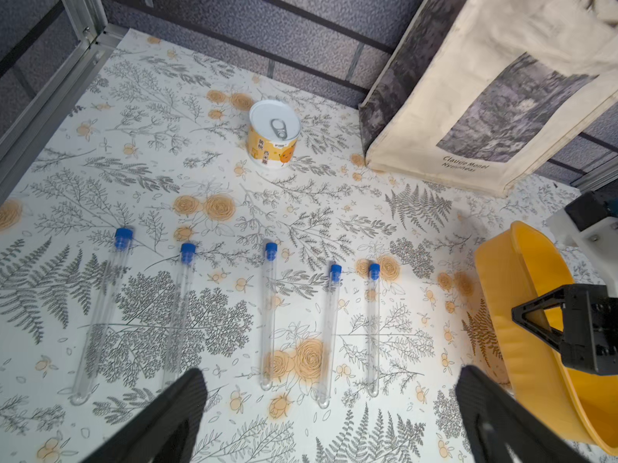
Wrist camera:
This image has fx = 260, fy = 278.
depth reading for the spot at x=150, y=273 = 31.1 centimetres
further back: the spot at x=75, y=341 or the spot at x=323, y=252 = the spot at x=323, y=252
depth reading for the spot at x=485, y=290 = 34.6 centimetres
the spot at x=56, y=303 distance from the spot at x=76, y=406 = 9.5 centimetres
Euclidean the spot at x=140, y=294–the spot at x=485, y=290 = 43.2 centimetres
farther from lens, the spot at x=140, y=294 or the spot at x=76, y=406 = the spot at x=140, y=294
